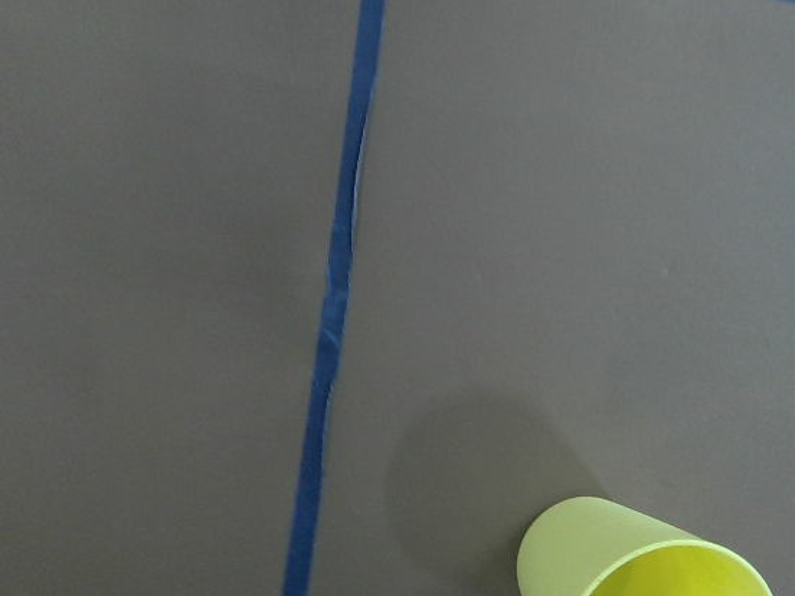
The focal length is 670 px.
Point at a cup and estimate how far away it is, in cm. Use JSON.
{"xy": [622, 588], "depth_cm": 27.5}
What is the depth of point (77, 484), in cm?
25.1
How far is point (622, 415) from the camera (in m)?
0.294
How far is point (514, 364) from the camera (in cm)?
28.4
